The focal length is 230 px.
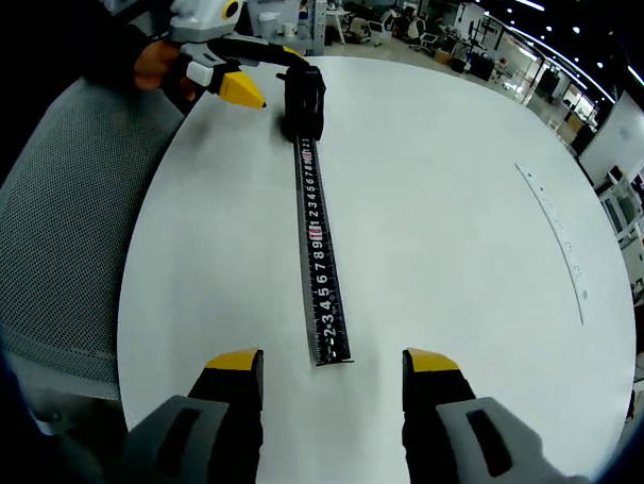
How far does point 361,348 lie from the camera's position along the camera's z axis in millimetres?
151

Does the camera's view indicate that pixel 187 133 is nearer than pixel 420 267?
No

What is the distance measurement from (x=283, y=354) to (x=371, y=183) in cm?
18.1

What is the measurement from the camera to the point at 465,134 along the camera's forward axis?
296mm

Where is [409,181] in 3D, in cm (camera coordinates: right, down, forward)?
(9.6, -6.7, 23.0)

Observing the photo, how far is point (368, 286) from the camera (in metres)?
0.174

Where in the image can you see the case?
(304, 95)

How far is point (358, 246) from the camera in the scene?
0.626 ft

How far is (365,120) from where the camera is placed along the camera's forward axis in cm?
28.5

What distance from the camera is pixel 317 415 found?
0.127 m

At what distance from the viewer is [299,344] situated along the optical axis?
0.152m

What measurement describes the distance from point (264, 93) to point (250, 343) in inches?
15.45

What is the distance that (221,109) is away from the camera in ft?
1.017

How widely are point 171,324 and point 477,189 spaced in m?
0.364

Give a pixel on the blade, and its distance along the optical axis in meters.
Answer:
[319, 242], 0.180 meters

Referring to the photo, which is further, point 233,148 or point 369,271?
point 233,148

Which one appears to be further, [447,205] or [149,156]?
[149,156]

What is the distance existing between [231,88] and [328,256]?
0.557 feet

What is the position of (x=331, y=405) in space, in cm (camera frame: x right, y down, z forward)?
(0.6, 11.7, 13.0)
